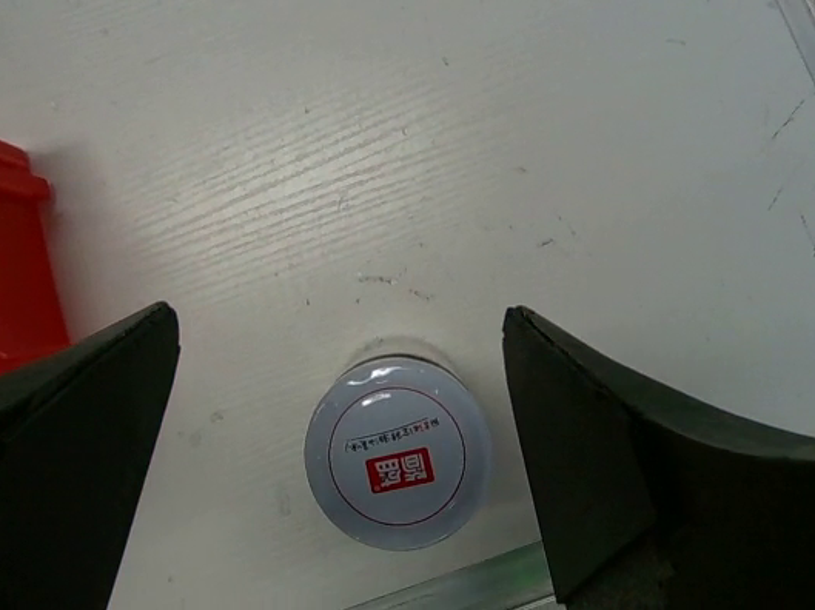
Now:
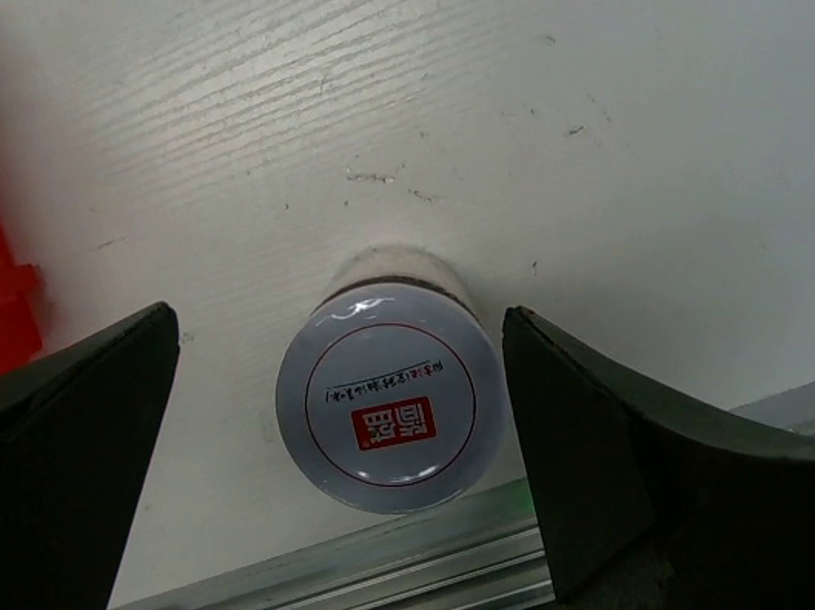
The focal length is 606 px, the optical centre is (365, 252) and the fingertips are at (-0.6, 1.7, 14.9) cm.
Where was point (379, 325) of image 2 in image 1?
[388, 389]
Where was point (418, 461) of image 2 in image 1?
[419, 503]
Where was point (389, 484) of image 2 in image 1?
[396, 523]
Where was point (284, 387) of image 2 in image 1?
[312, 440]
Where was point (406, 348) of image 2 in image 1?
[409, 407]
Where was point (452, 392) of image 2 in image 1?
[446, 444]
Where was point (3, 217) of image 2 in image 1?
[66, 309]
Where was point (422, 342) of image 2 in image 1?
[422, 403]
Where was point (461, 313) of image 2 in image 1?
[453, 381]
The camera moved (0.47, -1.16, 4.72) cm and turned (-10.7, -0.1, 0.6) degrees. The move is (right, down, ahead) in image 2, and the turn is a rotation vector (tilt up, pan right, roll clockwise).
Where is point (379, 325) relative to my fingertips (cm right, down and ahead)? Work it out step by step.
Same point in image 1: (388, 389)
Lens distortion: small
Without the rotation = (388, 389) rotated by (10.7, 0.1, -0.6) degrees = (389, 273)
Disparity in y = 273 - 325 = -52 px
Pixels from centre = 273 - 252 = 21 px
Depth = (focal length * move down - pixels from centre * move ahead) / disparity = (606 * (-1.16) - 21 * 4.72) / (-52) = (-702.96 - 99.12) / (-52) = -802.08 / (-52) = 15.4 cm
Right of the camera = (x - centre x) * depth / focal length = (379 - 365) * 15.4 / 606 = 0.4 cm
Down from the camera = (y - centre y) * depth / focal length = (325 - 252) * 15.4 / 606 = 1.9 cm
From the fingertips = (right, down, depth) - fingertips = (0.4, 1.9, 15.4) - (-0.6, 1.7, 14.9) = (1.0, 0.2, 0.5) cm
Between the fingers? yes
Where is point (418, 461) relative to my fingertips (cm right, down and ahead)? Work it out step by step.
Same point in image 1: (419, 503)
Lens distortion: small
Without the rotation = (419, 503) rotated by (10.7, 0.1, -0.6) degrees = (419, 378)
Disparity in y = 378 - 461 = -83 px
Pixels from centre = 378 - 252 = 126 px
Depth = (focal length * move down - pixels from centre * move ahead) / disparity = (606 * (-1.16) - 126 * 4.72) / (-83) = (-702.96 - 594.72) / (-83) = -1297.68 / (-83) = 15.6 cm
Right of the camera = (x - centre x) * depth / focal length = (418 - 365) * 15.6 / 606 = 1.4 cm
Down from the camera = (y - centre y) * depth / focal length = (461 - 252) * 15.6 / 606 = 5.4 cm
From the fingertips = (right, down, depth) - fingertips = (1.4, 5.4, 15.6) - (-0.6, 1.7, 14.9) = (2.0, 3.7, 0.7) cm
Between the fingers? no
